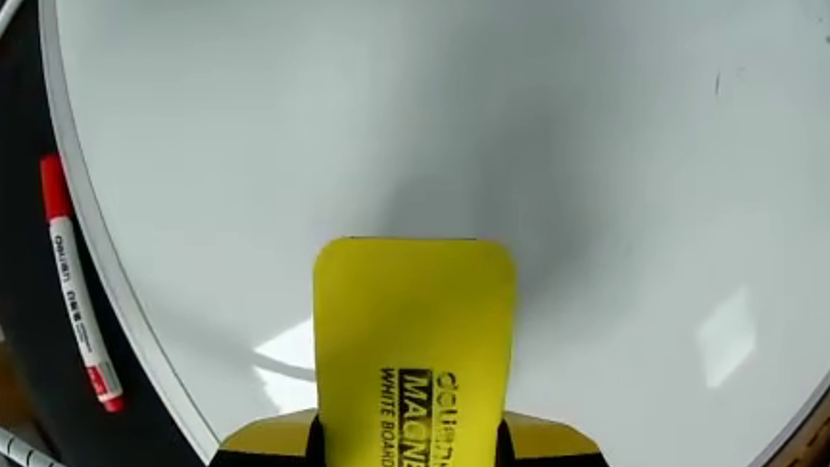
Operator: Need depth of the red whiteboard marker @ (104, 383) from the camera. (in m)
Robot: 0.160 m.
